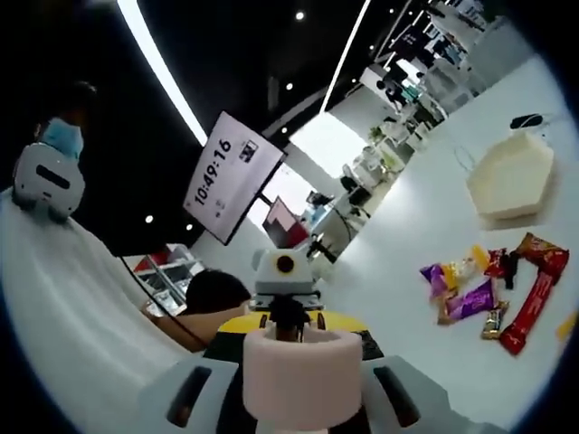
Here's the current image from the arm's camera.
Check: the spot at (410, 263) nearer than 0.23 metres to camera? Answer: No
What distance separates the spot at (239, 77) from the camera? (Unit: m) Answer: Around 2.24 metres
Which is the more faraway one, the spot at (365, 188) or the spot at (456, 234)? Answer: The spot at (365, 188)
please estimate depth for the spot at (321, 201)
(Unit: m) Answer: Around 4.45 metres
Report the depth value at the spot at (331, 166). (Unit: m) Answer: Around 4.71 metres
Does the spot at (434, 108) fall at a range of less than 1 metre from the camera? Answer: No
